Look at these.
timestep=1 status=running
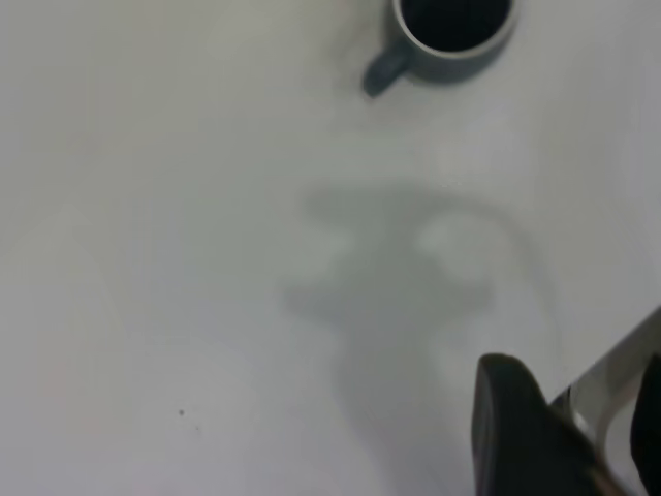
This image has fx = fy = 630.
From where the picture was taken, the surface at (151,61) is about 21 in away.
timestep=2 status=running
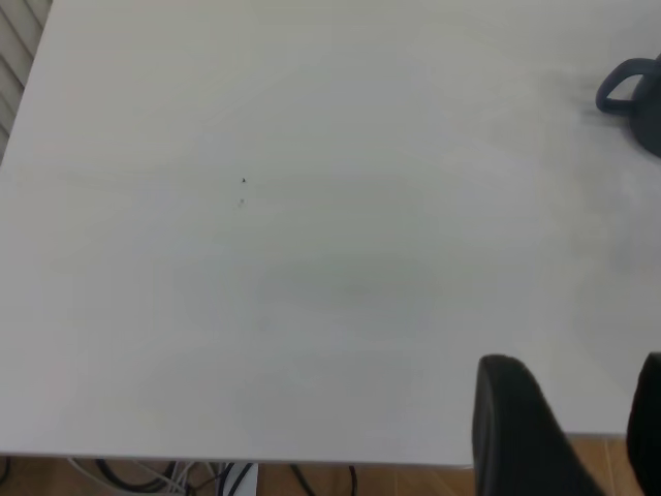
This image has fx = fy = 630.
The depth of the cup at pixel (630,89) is 23 in.
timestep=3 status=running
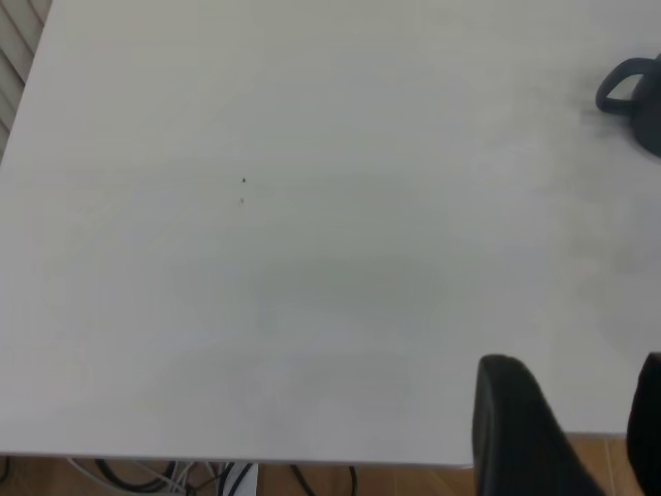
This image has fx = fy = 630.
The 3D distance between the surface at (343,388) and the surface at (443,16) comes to 16 in.
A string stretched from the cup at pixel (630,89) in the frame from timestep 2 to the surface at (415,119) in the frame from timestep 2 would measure 8 in.
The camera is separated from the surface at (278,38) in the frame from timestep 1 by 20 in.
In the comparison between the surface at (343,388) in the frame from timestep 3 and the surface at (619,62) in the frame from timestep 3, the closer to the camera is the surface at (343,388) in the frame from timestep 3.
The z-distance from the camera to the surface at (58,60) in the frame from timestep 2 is 25 in.
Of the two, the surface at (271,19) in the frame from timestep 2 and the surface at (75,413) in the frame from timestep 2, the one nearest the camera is the surface at (75,413) in the frame from timestep 2.
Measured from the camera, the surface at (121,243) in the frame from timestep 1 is 22 in away.
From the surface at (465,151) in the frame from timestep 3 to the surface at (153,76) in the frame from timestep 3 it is 12 in.
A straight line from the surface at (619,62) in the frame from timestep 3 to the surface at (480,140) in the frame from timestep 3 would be 7 in long.
